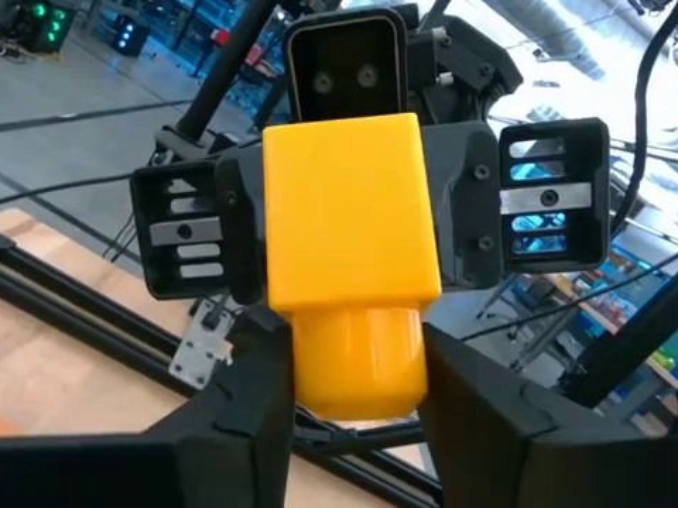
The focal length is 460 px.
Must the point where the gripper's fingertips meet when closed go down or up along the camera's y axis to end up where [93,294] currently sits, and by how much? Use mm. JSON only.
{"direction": "down", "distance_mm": 30}

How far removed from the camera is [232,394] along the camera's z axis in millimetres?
69

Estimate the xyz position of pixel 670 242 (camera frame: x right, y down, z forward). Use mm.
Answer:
(3103, -113, 4462)

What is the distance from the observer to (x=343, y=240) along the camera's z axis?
0.291 feet

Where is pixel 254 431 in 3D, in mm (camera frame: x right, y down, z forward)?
(-11, 24, 60)

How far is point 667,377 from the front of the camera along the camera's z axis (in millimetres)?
3304

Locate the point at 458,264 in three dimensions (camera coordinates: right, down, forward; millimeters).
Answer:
(42, 4, 166)

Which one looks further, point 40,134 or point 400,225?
point 40,134

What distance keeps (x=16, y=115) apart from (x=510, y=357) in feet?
15.104

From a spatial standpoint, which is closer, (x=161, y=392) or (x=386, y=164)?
(x=386, y=164)

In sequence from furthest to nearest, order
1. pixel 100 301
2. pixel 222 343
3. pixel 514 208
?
pixel 222 343 → pixel 100 301 → pixel 514 208

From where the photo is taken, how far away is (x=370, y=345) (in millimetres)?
87

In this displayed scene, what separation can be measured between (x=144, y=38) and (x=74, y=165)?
3072 mm

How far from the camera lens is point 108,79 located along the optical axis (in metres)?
4.335

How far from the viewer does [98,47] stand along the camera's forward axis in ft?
15.623

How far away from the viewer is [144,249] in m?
0.186

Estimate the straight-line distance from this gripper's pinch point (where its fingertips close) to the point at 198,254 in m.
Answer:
0.107

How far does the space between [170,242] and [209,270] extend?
0.021 m

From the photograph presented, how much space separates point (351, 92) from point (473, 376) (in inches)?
5.89

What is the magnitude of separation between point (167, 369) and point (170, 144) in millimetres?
503

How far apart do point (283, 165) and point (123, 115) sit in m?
4.324

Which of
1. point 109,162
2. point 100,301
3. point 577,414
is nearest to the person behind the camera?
point 577,414

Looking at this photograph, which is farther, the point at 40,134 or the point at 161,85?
the point at 161,85

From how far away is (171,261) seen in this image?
192mm

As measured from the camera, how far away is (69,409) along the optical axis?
427 millimetres

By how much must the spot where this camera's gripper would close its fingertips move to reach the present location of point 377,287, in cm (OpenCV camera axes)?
(0.4, -1.4, -2.3)

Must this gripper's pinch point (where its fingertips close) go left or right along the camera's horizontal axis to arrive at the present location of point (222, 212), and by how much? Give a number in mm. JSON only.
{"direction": "left", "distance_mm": 48}
